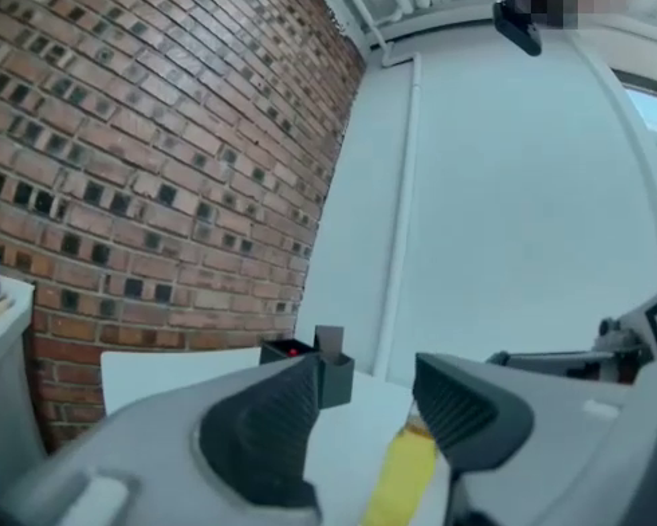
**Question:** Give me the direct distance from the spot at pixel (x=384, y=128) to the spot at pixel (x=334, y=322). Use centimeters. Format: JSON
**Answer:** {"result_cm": 85.1}

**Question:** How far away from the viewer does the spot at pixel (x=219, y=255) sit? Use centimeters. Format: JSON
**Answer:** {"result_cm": 56.5}

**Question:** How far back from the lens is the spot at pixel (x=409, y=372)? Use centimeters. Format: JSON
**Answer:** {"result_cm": 52.1}

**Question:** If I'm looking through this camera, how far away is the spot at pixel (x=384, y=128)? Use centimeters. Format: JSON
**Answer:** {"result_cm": 77.6}

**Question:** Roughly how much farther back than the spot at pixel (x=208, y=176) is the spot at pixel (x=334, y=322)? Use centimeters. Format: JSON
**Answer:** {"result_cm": 20.2}

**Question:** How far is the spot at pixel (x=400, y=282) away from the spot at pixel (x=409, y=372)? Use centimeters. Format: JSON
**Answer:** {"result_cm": 27.3}

